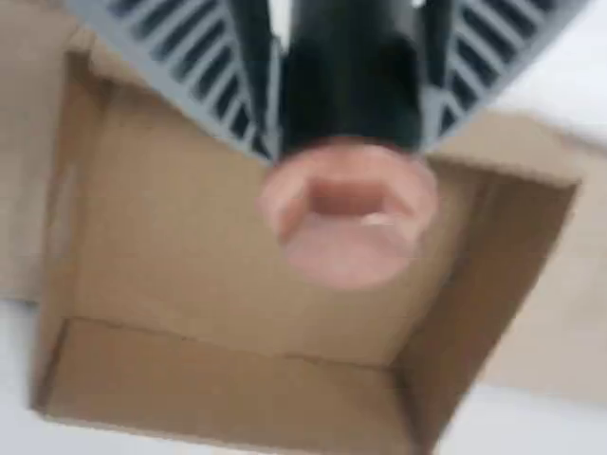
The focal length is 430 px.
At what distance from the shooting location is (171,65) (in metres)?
0.095

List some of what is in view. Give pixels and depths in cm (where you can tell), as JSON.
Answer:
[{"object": "open cardboard box", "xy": [171, 246]}, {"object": "black sleeve", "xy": [352, 85], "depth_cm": 10.9}, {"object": "bolt", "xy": [346, 213], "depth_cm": 10.2}]

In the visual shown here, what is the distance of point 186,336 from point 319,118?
0.864 feet

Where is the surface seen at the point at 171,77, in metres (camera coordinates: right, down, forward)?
(-0.032, -0.034, 0.096)

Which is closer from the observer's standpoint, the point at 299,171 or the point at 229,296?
the point at 299,171

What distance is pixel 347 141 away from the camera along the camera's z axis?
101mm

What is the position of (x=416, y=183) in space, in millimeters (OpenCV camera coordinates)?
(25, -11, 104)

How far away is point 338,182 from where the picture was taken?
0.337ft

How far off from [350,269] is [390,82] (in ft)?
0.165

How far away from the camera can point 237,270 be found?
0.985 feet

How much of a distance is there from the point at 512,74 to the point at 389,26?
0.126ft

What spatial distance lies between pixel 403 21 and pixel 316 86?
0.112 feet

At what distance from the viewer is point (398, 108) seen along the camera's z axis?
0.111 metres

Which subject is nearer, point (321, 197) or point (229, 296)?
point (321, 197)

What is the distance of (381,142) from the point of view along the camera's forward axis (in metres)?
0.103

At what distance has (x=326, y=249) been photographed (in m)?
0.109

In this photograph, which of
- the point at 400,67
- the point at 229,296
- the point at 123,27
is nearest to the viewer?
the point at 123,27

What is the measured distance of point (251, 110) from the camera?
0.118 m
